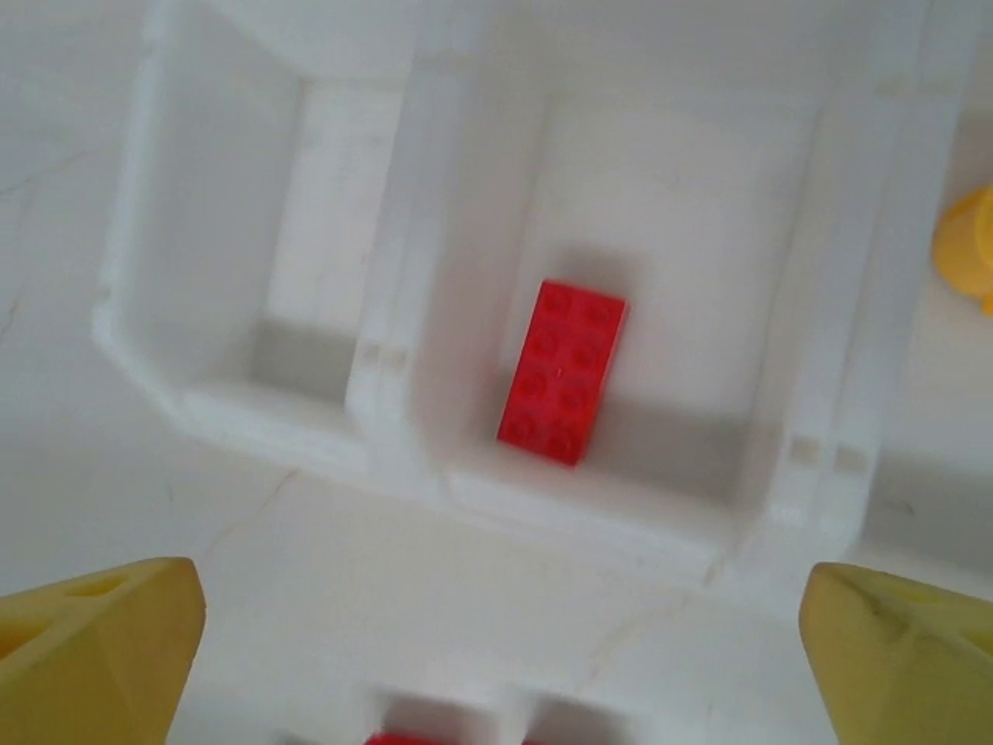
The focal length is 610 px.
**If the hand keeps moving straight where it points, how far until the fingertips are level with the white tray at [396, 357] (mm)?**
98 millimetres.

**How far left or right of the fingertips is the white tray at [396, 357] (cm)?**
3.2 centimetres to the left.

